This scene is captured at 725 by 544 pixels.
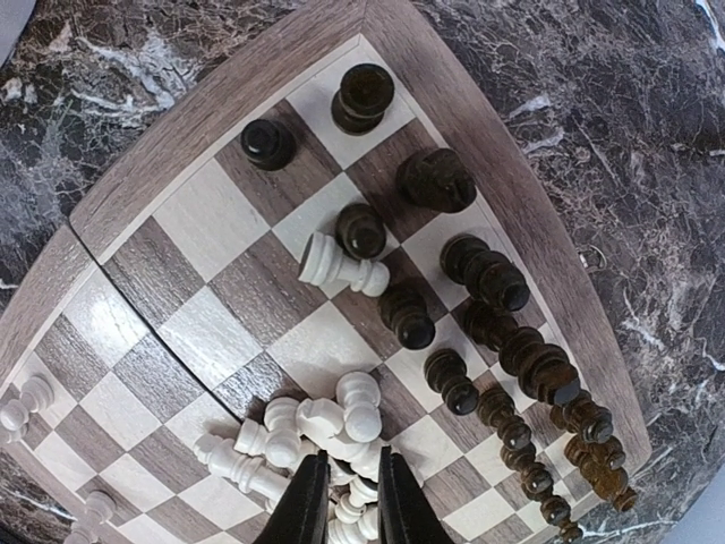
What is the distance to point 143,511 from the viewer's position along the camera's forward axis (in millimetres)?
151

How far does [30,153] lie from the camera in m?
0.131

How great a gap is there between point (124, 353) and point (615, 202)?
0.739 feet

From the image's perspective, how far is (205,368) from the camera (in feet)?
0.436

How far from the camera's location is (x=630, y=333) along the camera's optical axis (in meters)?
0.174

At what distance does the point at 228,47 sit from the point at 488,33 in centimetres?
10.7

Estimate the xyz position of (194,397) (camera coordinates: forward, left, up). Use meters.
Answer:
(0.135, 0.060, -0.048)

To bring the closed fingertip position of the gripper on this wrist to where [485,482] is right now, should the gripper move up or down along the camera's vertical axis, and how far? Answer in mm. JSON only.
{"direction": "down", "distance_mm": 46}

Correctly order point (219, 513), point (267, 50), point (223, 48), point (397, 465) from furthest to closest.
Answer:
point (219, 513) → point (223, 48) → point (267, 50) → point (397, 465)

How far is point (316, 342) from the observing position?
134 mm

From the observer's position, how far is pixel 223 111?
0.113 metres

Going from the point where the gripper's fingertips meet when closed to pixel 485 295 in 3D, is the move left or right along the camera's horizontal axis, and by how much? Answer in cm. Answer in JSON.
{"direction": "right", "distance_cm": 3.5}

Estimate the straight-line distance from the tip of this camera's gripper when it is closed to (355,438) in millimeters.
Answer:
21

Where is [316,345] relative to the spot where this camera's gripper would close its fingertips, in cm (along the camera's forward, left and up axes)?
(4.0, 1.3, 2.7)

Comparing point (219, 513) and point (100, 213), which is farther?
point (219, 513)

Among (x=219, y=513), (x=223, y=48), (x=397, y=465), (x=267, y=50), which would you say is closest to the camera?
(x=397, y=465)

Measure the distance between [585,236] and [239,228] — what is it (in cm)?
14.9

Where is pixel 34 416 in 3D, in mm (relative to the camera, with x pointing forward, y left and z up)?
(135, 153, -69)

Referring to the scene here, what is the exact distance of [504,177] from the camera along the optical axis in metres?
0.125

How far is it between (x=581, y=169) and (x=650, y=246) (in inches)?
2.50

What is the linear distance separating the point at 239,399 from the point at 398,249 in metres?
0.080

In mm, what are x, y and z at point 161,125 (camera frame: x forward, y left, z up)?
(112, 63, 49)

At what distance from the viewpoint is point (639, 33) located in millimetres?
135

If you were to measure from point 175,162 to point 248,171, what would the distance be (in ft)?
0.085

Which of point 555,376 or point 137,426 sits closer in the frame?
point 555,376

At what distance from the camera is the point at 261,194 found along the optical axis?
121 millimetres

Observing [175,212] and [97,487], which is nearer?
[175,212]
